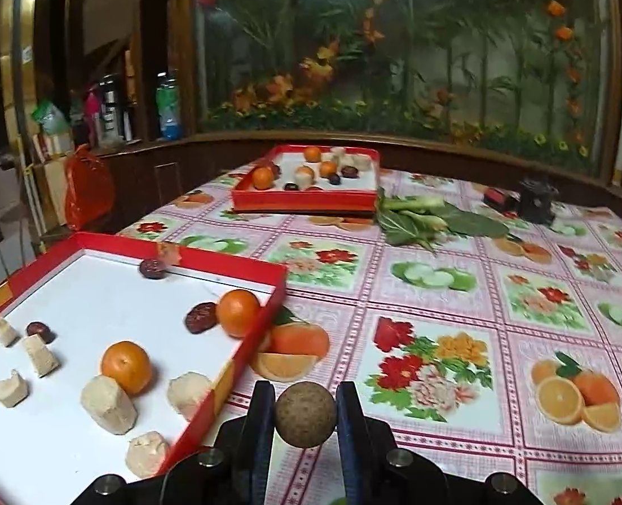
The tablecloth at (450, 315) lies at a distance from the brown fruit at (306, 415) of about 0.207m.
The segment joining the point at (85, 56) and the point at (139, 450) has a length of 2.366m.
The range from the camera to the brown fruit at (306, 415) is 0.101m.
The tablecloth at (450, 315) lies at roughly 0.271m from the camera.
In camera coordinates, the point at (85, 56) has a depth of 1.575m.
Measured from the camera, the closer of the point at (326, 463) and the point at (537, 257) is the point at (326, 463).
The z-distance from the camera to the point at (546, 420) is 0.169m.
